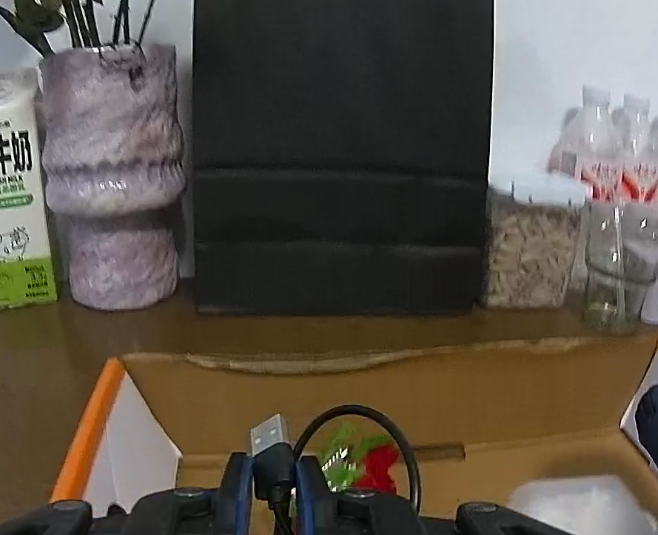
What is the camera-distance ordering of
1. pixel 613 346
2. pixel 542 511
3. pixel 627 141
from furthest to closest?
pixel 627 141 → pixel 613 346 → pixel 542 511

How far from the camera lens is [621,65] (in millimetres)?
549

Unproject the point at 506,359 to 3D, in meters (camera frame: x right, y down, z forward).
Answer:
(0.099, 0.049, 0.291)

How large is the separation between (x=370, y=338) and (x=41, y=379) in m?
0.264

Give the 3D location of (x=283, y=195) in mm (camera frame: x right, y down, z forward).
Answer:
(-37, -60, 463)

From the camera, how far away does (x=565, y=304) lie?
53.0cm

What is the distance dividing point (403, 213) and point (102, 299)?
28.2 cm

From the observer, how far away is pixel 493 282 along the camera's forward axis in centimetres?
50.9

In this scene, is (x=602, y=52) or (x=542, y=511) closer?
(x=542, y=511)

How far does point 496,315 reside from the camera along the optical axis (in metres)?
0.504

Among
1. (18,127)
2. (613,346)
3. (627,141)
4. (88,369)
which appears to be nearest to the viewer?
(613,346)

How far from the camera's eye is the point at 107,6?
1.435ft

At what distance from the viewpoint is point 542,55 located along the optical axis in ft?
1.782

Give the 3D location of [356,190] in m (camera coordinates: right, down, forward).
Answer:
(0.023, -0.065, 0.465)

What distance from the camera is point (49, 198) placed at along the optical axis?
44.5cm

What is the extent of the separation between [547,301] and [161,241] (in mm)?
376

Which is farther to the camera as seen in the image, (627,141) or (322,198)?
(627,141)

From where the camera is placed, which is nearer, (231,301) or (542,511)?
(542,511)

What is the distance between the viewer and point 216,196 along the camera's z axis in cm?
45.8

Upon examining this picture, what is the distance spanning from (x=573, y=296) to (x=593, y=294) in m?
0.034

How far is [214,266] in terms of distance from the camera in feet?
1.554

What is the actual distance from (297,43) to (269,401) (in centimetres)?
29.5

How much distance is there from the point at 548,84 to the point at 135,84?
1.391ft
